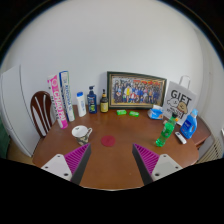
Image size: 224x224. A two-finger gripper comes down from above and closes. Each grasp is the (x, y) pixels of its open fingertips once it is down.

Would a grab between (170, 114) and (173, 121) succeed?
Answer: Yes

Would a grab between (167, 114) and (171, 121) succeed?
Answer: No

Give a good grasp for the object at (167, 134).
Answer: [[167, 115], [178, 121]]

